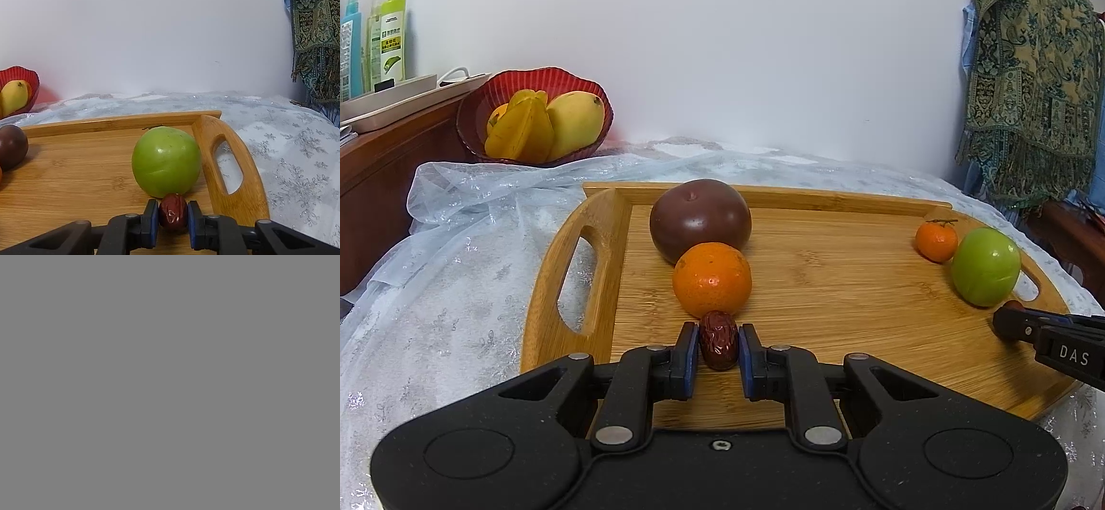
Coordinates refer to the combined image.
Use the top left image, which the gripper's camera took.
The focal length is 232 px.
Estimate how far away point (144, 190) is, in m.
0.192
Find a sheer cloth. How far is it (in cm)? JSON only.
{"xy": [315, 169], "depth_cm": 23.7}
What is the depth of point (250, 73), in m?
0.619
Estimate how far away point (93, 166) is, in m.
0.244
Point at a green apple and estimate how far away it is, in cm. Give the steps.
Location: (167, 161)
Edge pixels: (131, 162), (201, 162)
Apparent span = 201 - 131 = 70 px
Real span ≈ 5.7 cm
Distance = focal length * real span / apparent span = 232 * 5.7 / 70 = 18.9 cm
